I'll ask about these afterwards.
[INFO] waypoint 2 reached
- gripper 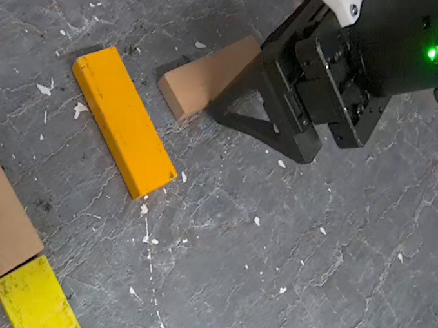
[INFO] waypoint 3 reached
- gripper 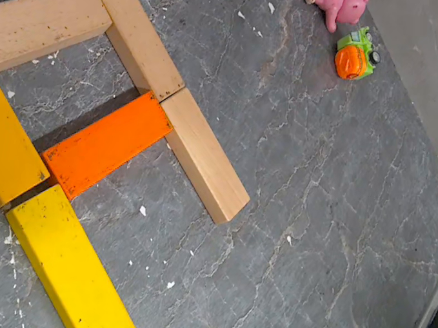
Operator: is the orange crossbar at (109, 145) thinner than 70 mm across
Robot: Yes
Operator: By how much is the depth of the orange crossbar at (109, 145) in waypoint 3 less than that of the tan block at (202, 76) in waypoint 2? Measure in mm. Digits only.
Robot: 46
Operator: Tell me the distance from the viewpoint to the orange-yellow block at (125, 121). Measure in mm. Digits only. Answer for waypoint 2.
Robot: 268
